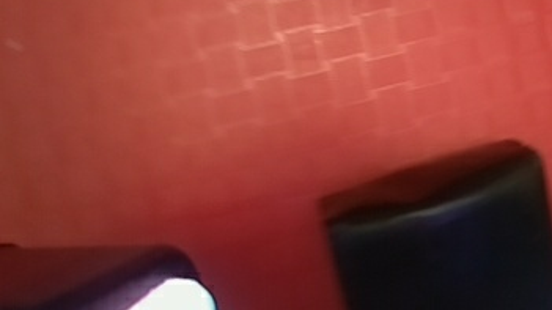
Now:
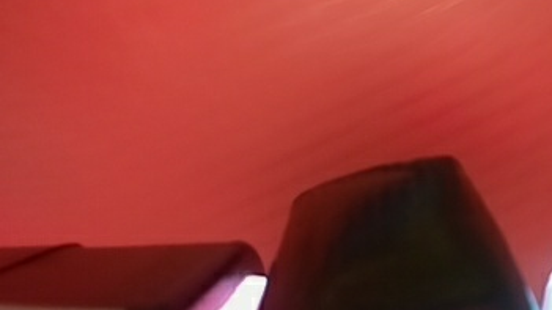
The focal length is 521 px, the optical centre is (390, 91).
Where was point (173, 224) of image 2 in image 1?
out of view
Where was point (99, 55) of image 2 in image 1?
out of view
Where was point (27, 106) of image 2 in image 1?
out of view
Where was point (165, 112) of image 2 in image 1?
out of view
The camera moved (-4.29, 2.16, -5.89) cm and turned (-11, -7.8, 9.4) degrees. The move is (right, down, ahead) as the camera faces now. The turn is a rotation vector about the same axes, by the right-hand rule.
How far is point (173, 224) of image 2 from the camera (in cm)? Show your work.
Match in image 1: out of view, so can't triangulate
Depth by eye ~ 18.2 cm
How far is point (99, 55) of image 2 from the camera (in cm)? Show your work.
Match in image 1: out of view, so can't triangulate
Depth by eye ~ 17.3 cm
